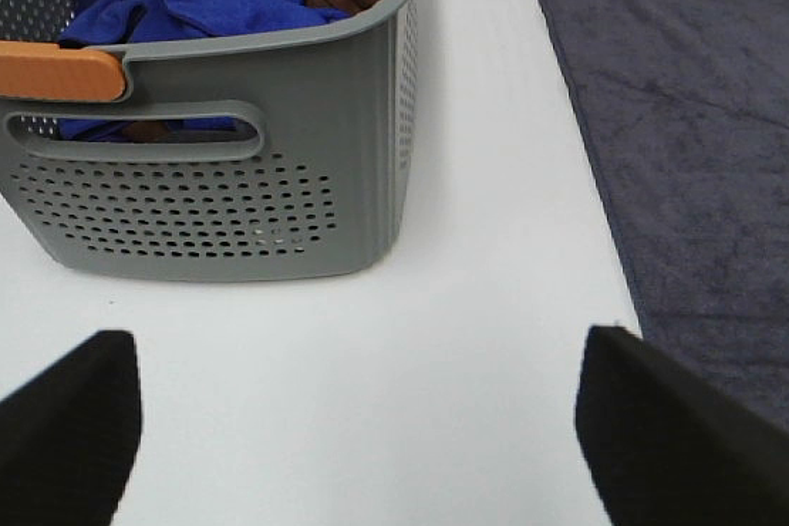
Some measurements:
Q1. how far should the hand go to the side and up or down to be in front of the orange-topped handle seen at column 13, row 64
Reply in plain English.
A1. 13.9 cm to the left and 1.9 cm up, roughly.

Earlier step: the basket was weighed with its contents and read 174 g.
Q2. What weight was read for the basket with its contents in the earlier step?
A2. 174 g

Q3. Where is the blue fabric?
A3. Inside the basket.

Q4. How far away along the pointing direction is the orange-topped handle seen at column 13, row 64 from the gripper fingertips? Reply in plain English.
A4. About 19.1 cm along the axis.

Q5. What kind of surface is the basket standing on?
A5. It is standing on a smooth white surface.

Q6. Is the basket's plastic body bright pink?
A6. No, it's grey.

